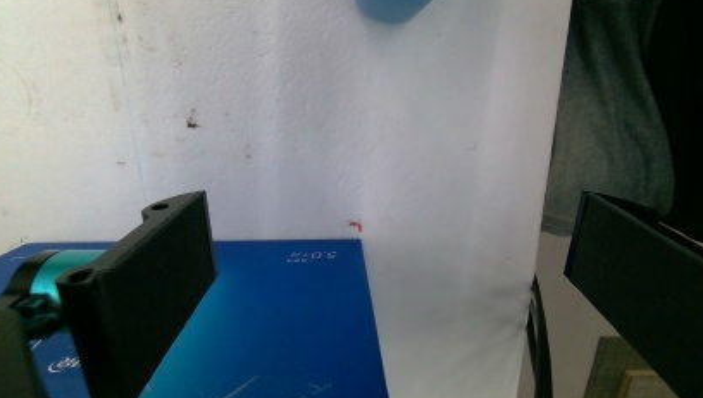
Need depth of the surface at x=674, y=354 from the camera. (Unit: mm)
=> I'd say 69 mm.
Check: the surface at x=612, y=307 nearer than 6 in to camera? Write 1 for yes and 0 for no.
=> 1
